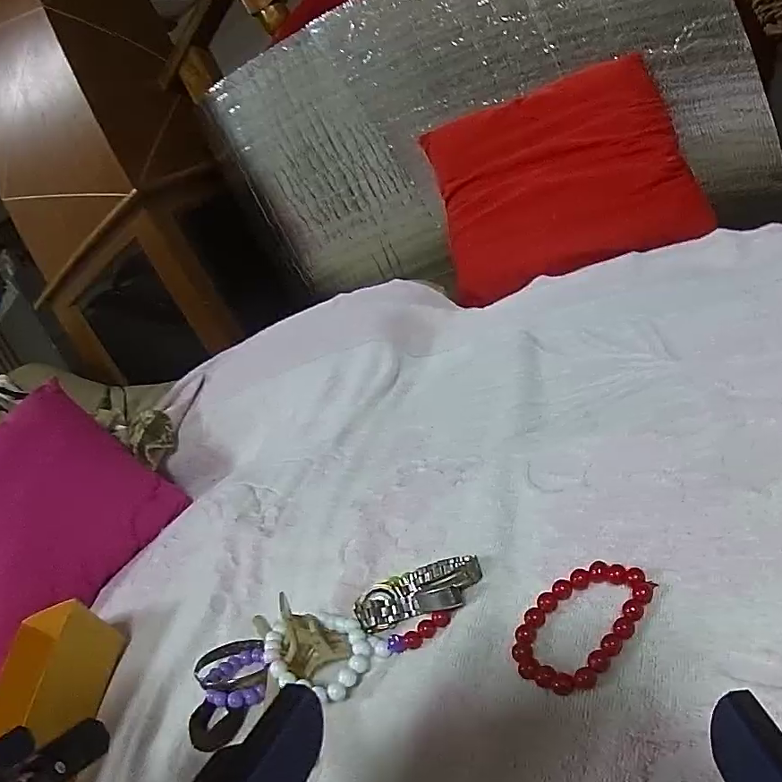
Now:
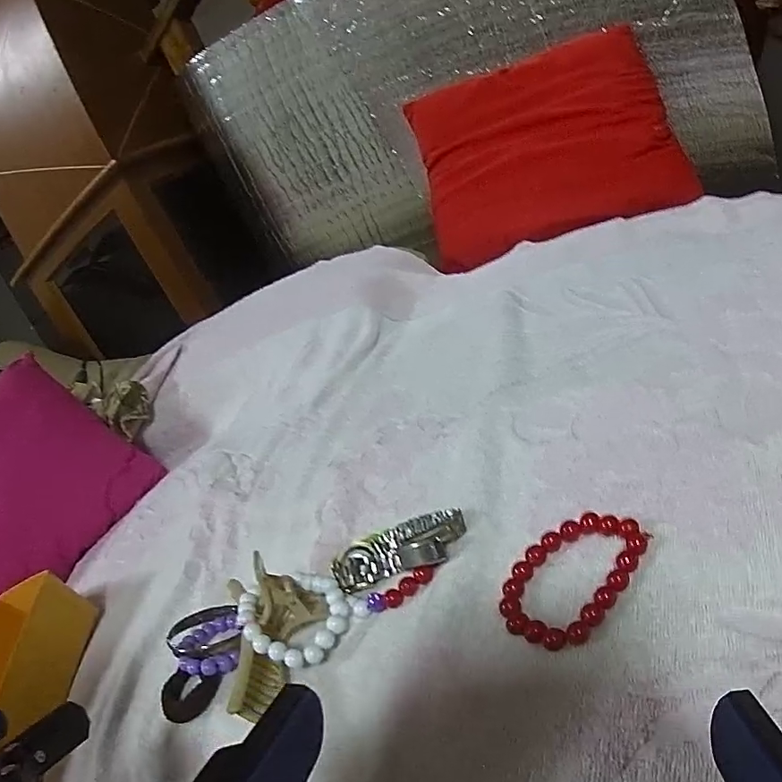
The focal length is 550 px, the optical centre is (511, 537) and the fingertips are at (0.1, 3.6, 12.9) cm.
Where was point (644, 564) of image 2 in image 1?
[648, 612]
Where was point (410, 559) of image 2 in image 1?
[428, 603]
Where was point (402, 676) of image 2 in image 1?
[420, 714]
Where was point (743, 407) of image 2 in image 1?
[748, 454]
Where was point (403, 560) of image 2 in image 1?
[421, 603]
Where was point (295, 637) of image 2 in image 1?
[319, 675]
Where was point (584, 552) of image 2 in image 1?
[593, 600]
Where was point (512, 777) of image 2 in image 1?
out of view
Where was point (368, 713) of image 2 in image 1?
[386, 746]
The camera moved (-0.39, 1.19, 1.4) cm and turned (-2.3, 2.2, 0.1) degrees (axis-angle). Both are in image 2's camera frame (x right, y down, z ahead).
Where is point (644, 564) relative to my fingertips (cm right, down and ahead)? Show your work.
Match in image 1: (648, 612)
Lens distortion: small
Without the rotation = (648, 612) rotated by (2.3, -2.2, -0.1) degrees = (625, 589)
Parallax in y = 589 - 564 = 25 px
Pixels from centre = 589 - 537 = 52 px
Depth = (focal length * move down - pixels from centre * move ahead) / parallax = (550 * 1.19 - 52 * 1.4) / 25 = (654.5 - 72.8) / 25 = 581.7 / 25 = 23.3 cm
Right of the camera = (x - centre x) * depth / focal length = (644 - 511) * 23.3 / 550 = 5.6 cm
Down from the camera = (y - centre y) * depth / focal length = (564 - 537) * 23.3 / 550 = 1.1 cm
Offset = (right, down, depth) - fingertips = (5.6, 1.1, 23.3) - (0.1, 3.6, 12.9) = (5.5, -2.5, 10.4) cm
Between the fingers? no
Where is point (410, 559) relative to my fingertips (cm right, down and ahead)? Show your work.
Match in image 1: (428, 603)
Lens distortion: small
Without the rotation = (428, 603) rotated by (2.3, -2.2, -0.1) degrees = (407, 581)
Parallax in y = 581 - 559 = 22 px
Pixels from centre = 581 - 537 = 44 px
Depth = (focal length * move down - pixels from centre * move ahead) / parallax = (550 * 1.19 - 44 * 1.4) / 22 = (654.5 - 61.6) / 22 = 592.9 / 22 = 26.9 cm
Right of the camera = (x - centre x) * depth / focal length = (410 - 511) * 26.9 / 550 = -4.9 cm
Down from the camera = (y - centre y) * depth / focal length = (559 - 537) * 26.9 / 550 = 1.1 cm
Offset = (right, down, depth) - fingertips = (-4.9, 1.1, 26.9) - (0.1, 3.6, 12.9) = (-5.0, -2.5, 14.0) cm
Between the fingers? no
